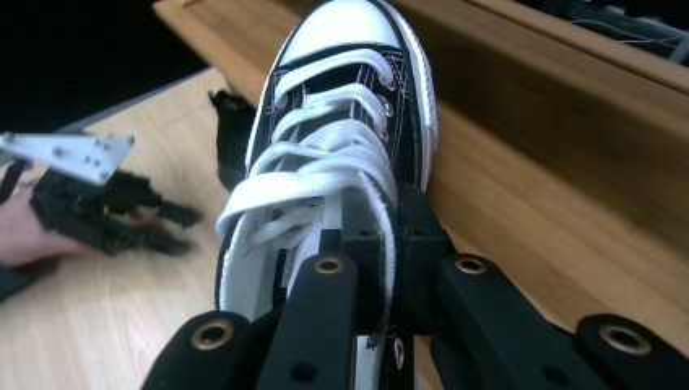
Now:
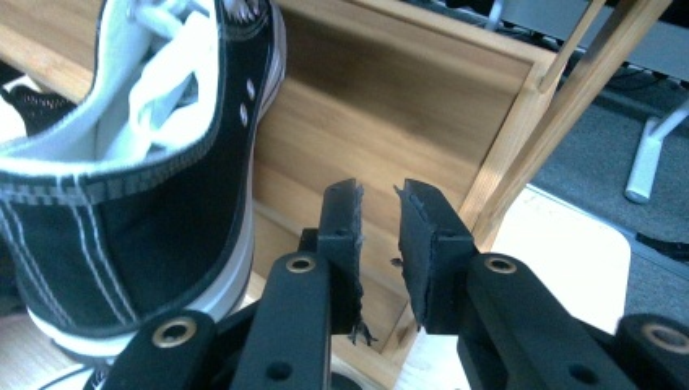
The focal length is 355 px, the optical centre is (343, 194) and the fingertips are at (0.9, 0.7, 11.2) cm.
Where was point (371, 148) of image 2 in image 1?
[581, 236]
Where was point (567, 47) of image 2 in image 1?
out of view
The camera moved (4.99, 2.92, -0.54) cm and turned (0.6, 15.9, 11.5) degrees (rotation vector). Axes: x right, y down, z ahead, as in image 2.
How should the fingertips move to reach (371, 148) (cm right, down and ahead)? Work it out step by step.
In image 1: (581, 236)
Lens distortion: small
Without the rotation = (581, 236) rotated by (-0.6, -15.9, -11.5) degrees = (462, 201)
Shift in x = 462 - 371 = 91 px
Pixels from centre = 462 - 343 = 119 px
Depth = (focal length * move right - pixels from centre * move ahead) / shift = (355 * 4.99 - 119 * (-0.54)) / 91 = (1771.45 - (-64.26)) / 91 = 1835.71 / 91 = 20.2 cm
Right of the camera = (x - centre x) * depth / focal length = (371 - 343) * 20.2 / 355 = 1.6 cm
Down from the camera = (y - centre y) * depth / focal length = (148 - 194) * 20.2 / 355 = -2.6 cm
Offset = (right, down, depth) - fingertips = (1.6, -2.6, 20.2) - (0.9, 0.7, 11.2) = (0.7, -3.3, 9.0) cm
Would the fingertips close on that exact spot? no
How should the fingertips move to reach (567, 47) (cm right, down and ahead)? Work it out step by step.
In image 1: out of view, so can't triangulate
Depth: about 21.2 cm
Right of the camera: about 13.5 cm
Down from the camera: about -8.9 cm
Offset = (right, down, depth) - fingertips = (13.5, -8.9, 21.2) - (0.9, 0.7, 11.2) = (12.6, -9.6, 10.0) cm
Would the fingertips close on that exact spot? no
